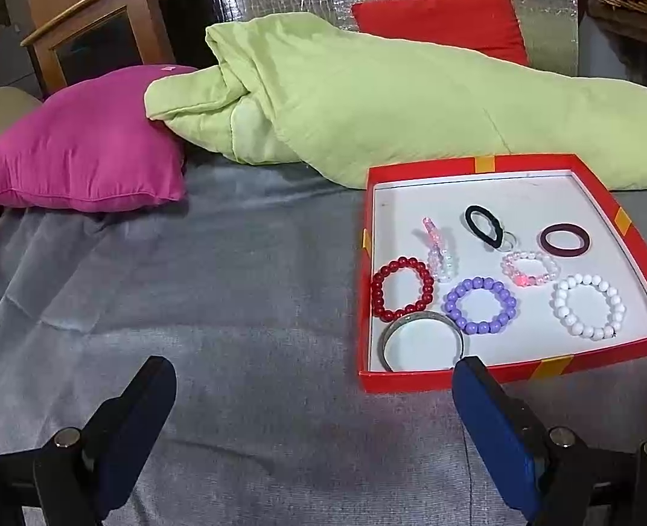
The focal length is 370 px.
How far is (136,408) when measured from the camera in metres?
0.08

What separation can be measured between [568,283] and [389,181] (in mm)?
239

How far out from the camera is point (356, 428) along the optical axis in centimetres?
23.0

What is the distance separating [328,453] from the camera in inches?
8.60

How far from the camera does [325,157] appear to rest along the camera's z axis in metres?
0.42

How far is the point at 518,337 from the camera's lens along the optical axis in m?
0.25

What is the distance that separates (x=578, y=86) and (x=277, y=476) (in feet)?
1.86

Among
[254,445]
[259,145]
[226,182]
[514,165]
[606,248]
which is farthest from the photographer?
[226,182]

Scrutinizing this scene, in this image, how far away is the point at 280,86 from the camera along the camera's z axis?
400mm

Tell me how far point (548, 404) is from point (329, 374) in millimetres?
162

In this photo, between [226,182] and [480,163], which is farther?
[226,182]

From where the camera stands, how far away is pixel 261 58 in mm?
411

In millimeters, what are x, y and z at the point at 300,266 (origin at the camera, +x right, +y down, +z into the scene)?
(-22, 4, 366)

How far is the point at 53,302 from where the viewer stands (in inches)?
16.13

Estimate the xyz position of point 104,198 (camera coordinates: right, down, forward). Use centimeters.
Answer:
(-30.4, -9.0, 44.6)

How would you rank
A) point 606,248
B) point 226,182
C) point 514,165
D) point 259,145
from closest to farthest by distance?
point 606,248 → point 514,165 → point 259,145 → point 226,182

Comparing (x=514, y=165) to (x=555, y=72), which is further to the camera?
(x=555, y=72)

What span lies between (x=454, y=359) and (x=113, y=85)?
646 millimetres

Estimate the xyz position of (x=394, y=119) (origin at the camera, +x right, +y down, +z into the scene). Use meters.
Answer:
(0.081, -0.161, 0.391)

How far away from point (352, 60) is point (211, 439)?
416 millimetres

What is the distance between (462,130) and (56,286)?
57.0cm

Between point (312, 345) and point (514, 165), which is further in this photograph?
point (514, 165)

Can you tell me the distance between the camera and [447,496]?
0.593ft
